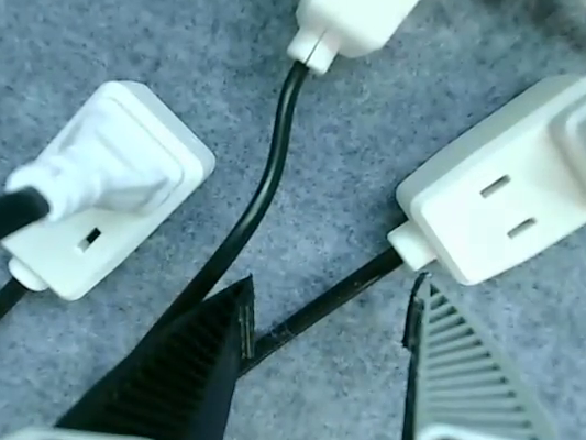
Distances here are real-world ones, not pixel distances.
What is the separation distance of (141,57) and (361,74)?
5.2 centimetres

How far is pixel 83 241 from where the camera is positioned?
0.360ft

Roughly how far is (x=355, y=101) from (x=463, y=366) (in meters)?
0.065

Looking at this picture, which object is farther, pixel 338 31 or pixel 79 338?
pixel 79 338

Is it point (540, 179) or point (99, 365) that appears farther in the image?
point (99, 365)

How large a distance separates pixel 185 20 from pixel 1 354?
0.104 metres

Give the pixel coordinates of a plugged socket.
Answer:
(106, 188)

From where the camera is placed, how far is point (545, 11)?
0.118 meters

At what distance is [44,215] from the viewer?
6.9 cm

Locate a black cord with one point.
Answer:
[260,198]

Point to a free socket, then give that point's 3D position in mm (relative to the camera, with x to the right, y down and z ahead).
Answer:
(496, 198), at (44, -5, 110)

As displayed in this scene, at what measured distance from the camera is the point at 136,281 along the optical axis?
13.3cm

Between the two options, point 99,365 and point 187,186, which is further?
point 99,365

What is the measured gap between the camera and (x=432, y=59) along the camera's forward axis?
0.394ft

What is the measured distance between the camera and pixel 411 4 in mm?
92

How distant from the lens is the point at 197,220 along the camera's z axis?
0.422 ft

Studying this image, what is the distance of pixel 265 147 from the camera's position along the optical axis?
12.4 cm

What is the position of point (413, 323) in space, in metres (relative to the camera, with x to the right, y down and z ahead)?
(0.027, 0.023, 0.111)

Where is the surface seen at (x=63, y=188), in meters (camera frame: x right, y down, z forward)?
(-0.034, -0.005, 0.073)

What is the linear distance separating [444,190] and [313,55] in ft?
0.133
